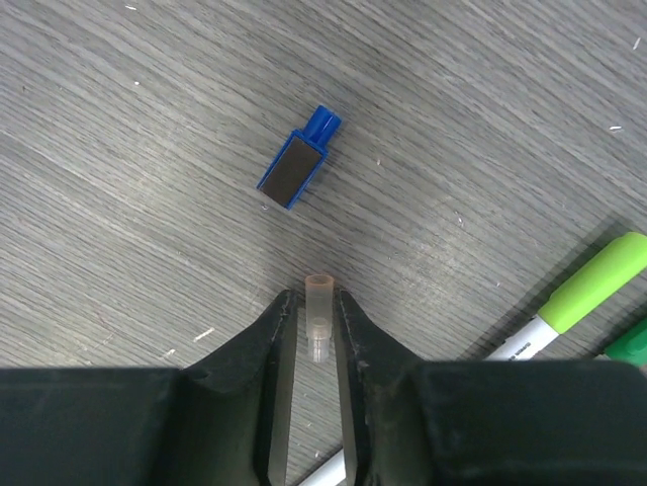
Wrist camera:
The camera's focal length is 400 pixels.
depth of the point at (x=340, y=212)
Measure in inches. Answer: 5.5
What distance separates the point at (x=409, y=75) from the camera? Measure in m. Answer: 0.126
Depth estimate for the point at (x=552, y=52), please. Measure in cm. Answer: 12.2
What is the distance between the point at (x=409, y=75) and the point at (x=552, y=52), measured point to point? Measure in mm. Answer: 44
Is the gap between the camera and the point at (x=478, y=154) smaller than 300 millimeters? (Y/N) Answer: Y
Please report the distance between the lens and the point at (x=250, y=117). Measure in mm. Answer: 132
